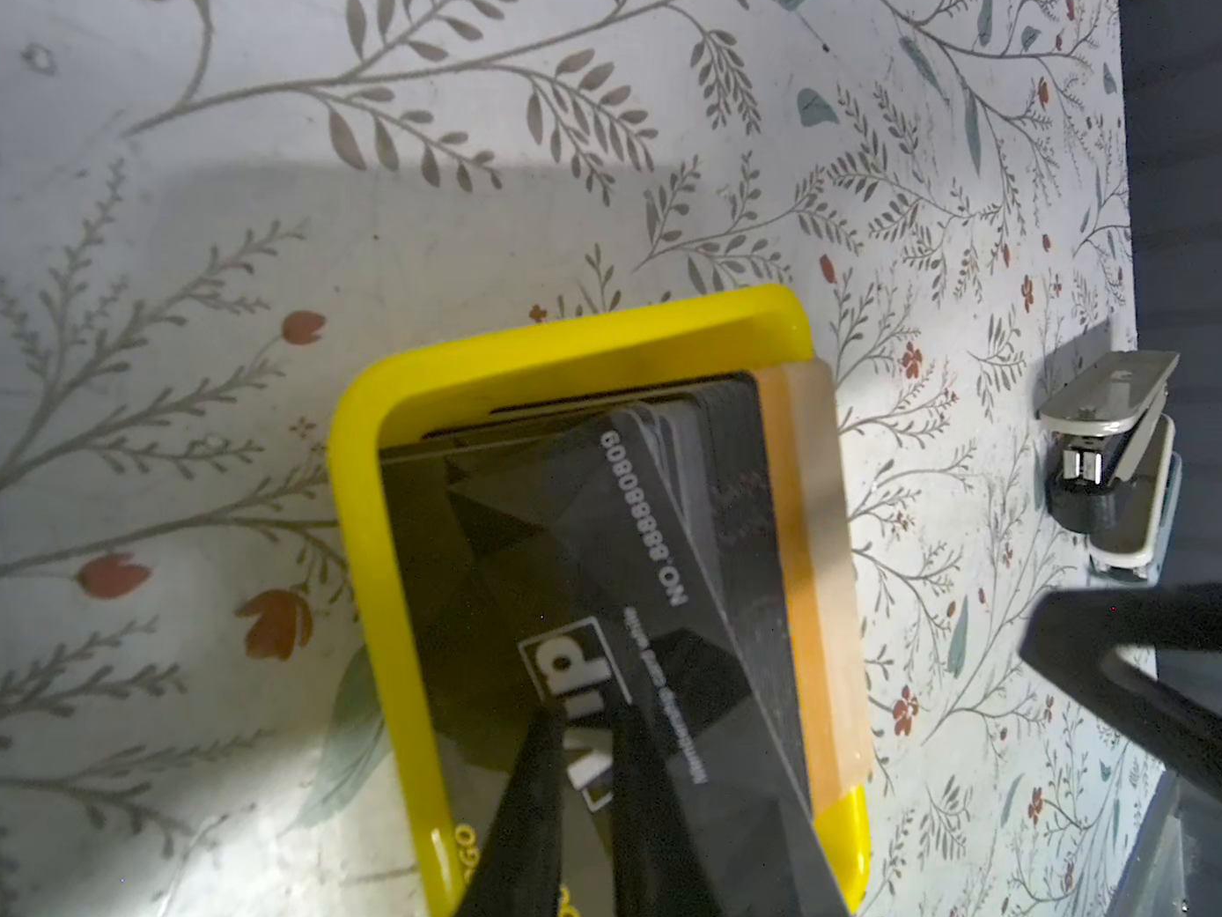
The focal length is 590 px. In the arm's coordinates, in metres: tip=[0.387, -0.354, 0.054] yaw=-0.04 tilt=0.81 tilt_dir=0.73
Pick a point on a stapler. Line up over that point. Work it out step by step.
Stapler: pixel (1115, 478)
Where the gripper would land: (582, 739)
Gap right in the image ≈ 0.341 m
Gap up in the image ≈ 0.026 m
Image right, in the arm's axes = (cos(yaw), sin(yaw)) = (cos(-0.04), sin(-0.04)) = (0.999, -0.040)
Image up, in the arm's axes = (-sin(yaw), cos(yaw)) = (0.040, 0.999)
Move = gap right × image right + gap up × image up = 0.341 × (0.999, -0.040) + 0.026 × (0.040, 0.999) = (0.342, 0.012) m
New position = tip + move = (0.387, -0.354) + (0.342, 0.012) = (0.729, -0.342) m
Length of the move = √(0.342² + 0.012²) = 0.342 m
Lined up before moving (within 0.02 m)? 0.342 ≥ 0.02, so no
